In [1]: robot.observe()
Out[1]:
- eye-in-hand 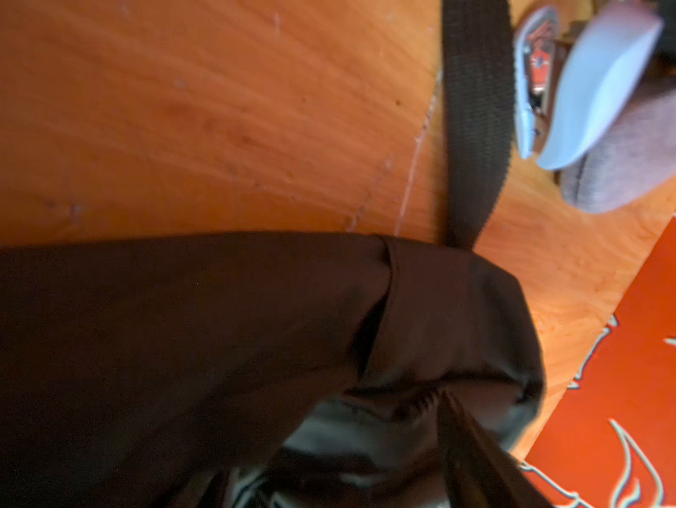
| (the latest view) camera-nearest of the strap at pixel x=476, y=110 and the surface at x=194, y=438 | The surface at x=194, y=438 |
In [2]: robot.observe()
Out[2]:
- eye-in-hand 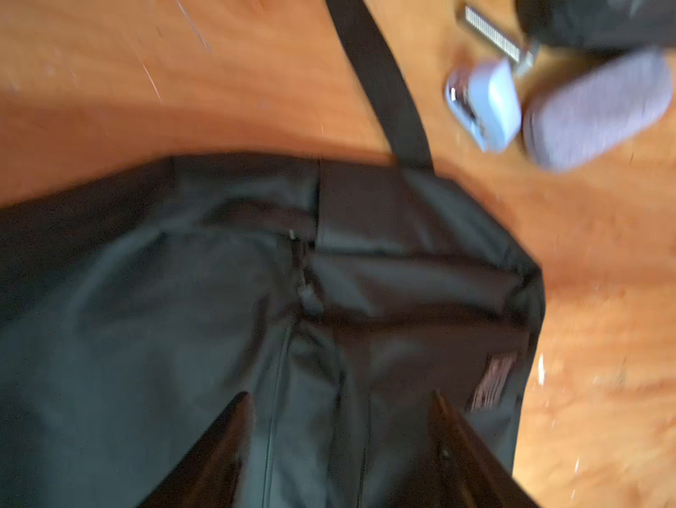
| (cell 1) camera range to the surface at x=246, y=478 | 9.6 cm |
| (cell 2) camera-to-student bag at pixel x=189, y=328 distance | 16.3 cm |
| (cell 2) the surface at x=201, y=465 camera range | 6.8 cm |
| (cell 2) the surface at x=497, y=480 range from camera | 6.3 cm |
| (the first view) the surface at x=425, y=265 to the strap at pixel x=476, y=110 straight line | 6.5 cm |
